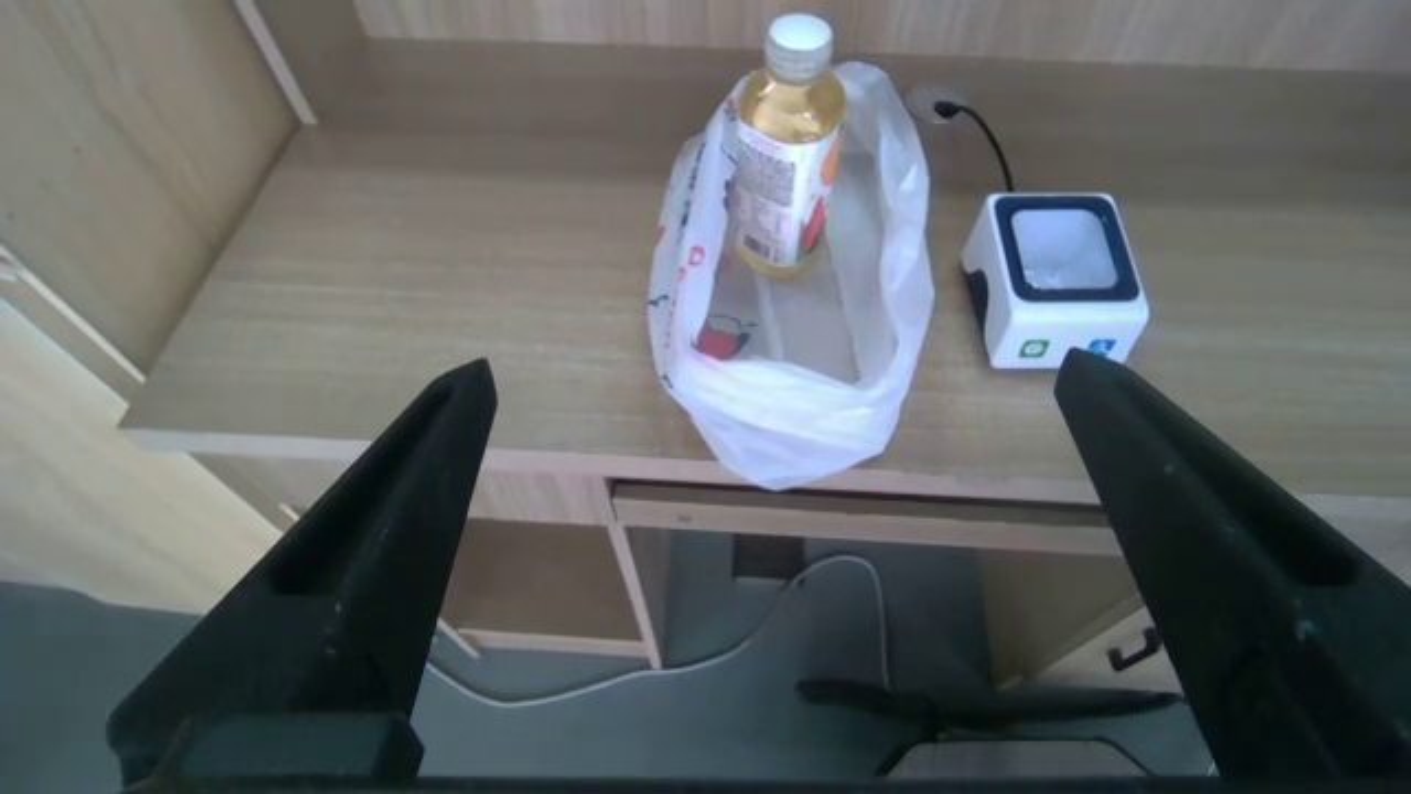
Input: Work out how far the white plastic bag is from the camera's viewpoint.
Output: 38.6 cm
